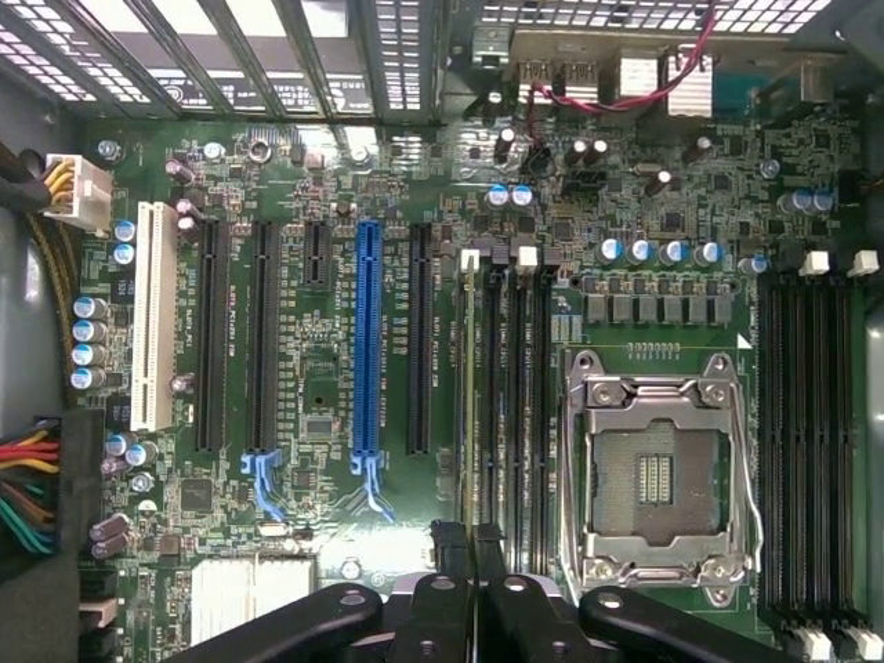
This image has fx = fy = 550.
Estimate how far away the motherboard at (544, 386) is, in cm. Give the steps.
Real size ~ 31.4 cm
Opposite edges: (81, 391), (861, 384)
Size in pixels = sqrt((861 - 81)**2 + (391 - 384)**2) = 780 px
Depth = focal length * real size / size in pixels = 550 * 31.4 / 780 = 22.1 cm
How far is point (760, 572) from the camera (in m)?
0.218
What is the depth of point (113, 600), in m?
0.210
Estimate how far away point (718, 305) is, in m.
0.216
